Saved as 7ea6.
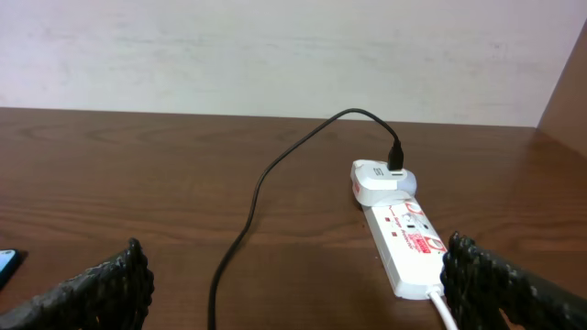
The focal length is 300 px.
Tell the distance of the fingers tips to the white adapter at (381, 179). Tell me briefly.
The Euclidean distance from the gripper fingertips to the white adapter at (381, 179) is 259 millimetres.
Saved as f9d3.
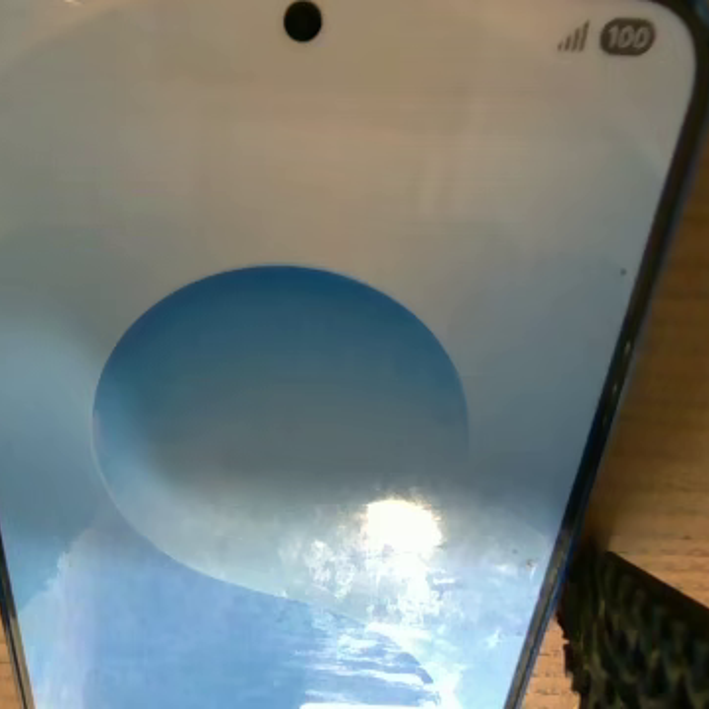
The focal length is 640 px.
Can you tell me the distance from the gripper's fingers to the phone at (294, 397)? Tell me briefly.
Distance from the claw tips to the phone at (294, 397) is estimated at 37 millimetres.
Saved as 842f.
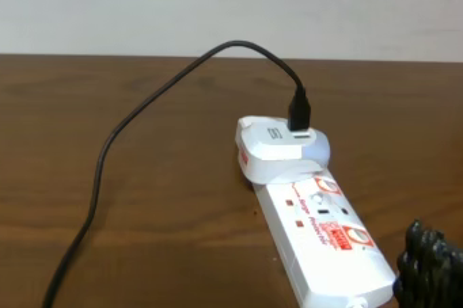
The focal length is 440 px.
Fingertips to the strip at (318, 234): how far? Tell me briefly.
The gap from the gripper tips to the strip at (318, 234) is around 230 millimetres.
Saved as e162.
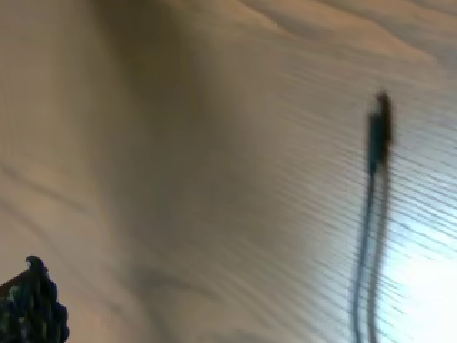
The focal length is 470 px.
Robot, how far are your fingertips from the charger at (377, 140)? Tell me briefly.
The distance separating the charger at (377, 140) from the fingertips is 151 millimetres.
